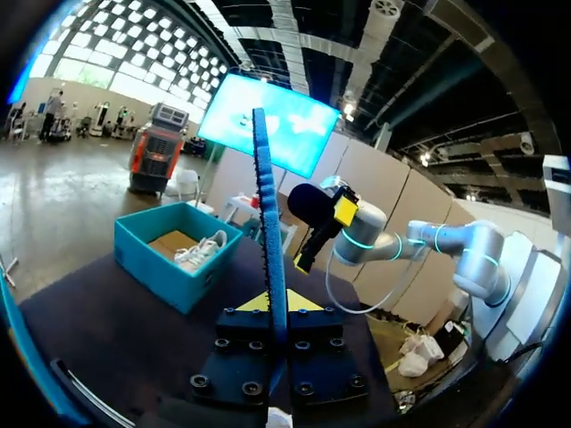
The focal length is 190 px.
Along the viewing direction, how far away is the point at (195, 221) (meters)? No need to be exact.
0.73 meters

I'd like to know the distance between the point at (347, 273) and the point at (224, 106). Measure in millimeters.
2246 millimeters

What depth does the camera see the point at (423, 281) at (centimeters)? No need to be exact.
200 centimeters

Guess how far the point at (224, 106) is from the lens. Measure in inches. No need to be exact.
52 inches

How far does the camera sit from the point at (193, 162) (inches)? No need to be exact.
217 inches

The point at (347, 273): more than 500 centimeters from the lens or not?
No

